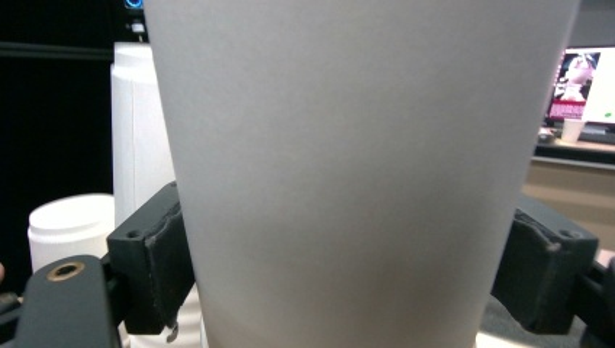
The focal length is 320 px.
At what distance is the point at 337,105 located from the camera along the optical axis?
0.04 metres

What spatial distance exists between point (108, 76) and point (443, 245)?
1423 mm

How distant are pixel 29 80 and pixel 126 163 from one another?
3.716 feet

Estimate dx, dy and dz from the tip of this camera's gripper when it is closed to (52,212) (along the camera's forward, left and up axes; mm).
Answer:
(132, 207, -21)

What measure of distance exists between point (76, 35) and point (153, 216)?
1.33m

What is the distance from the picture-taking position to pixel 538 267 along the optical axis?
68 mm

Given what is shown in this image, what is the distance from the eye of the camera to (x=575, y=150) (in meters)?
0.94

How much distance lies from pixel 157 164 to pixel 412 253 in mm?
150

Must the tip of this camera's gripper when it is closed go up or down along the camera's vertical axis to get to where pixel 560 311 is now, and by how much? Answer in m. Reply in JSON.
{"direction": "down", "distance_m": 0.022}

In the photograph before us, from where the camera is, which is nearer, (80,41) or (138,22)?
(80,41)

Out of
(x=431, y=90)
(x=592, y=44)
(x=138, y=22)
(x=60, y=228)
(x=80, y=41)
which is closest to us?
(x=431, y=90)

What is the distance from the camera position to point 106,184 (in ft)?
4.11

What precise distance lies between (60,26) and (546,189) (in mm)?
1930

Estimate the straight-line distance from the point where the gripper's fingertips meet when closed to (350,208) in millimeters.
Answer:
67

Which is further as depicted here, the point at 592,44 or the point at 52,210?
the point at 592,44

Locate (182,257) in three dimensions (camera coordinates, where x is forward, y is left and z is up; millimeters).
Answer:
(75, 30, -20)

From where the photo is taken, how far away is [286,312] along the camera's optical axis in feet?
0.18

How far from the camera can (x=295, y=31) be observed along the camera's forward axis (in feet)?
0.12

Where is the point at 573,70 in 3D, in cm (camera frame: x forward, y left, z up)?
(152.8, -130.9, 51.2)

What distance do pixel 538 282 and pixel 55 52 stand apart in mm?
1341

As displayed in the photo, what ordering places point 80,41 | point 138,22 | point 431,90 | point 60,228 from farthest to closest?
point 138,22
point 80,41
point 60,228
point 431,90

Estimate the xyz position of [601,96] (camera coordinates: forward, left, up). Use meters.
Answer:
(1.502, -1.417, 0.377)

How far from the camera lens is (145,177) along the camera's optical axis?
165 millimetres

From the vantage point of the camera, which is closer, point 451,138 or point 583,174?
point 451,138

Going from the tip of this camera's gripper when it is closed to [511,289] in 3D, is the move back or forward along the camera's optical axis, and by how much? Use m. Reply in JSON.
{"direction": "back", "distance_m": 0.036}

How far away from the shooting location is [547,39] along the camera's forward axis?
4.1 centimetres

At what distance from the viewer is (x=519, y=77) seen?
1.62 inches
